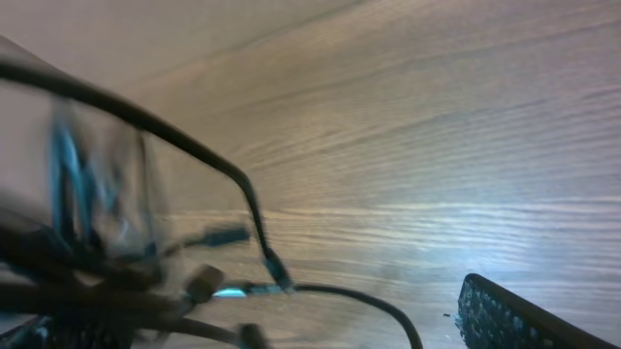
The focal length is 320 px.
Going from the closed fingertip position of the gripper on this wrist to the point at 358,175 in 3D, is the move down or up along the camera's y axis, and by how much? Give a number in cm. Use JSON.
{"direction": "up", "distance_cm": 3.1}

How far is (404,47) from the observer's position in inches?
18.88

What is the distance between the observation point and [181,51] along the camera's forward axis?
0.739m

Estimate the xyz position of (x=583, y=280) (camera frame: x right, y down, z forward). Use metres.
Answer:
(0.255, 0.100, 0.288)

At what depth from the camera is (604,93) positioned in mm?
335

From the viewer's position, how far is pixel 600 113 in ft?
1.082

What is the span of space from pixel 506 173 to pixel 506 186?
1.6 cm

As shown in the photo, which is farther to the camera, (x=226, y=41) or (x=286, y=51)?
(x=226, y=41)

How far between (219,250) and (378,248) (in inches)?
10.14

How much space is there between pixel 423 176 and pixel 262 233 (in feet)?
0.802

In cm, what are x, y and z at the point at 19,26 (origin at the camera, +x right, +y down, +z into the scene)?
(-66.6, -33.9, 72.3)

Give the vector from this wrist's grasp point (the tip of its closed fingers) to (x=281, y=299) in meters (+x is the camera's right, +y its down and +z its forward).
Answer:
(-0.034, 0.134, 0.326)

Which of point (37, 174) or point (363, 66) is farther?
point (37, 174)

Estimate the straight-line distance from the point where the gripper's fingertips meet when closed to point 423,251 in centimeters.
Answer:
30.3

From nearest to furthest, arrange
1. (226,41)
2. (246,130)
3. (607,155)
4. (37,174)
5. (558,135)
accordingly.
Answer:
(607,155), (558,135), (246,130), (226,41), (37,174)

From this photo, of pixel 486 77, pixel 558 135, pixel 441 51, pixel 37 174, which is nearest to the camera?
pixel 558 135

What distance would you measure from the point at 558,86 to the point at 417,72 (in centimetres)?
16.7

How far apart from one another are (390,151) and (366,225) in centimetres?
10.6

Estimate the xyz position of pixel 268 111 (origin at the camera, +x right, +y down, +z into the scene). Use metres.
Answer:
(-0.071, -0.110, 0.567)

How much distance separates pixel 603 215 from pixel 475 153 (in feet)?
0.421

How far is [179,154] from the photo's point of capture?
64.3 cm

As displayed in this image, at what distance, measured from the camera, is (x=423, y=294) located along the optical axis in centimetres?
34.5

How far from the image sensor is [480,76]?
40.6 centimetres

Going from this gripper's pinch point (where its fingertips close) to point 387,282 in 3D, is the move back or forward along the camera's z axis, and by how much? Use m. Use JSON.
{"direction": "forward", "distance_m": 0.272}

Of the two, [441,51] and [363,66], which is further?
[363,66]

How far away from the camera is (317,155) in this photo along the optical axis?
18.95 inches

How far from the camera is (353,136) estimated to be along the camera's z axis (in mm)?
464
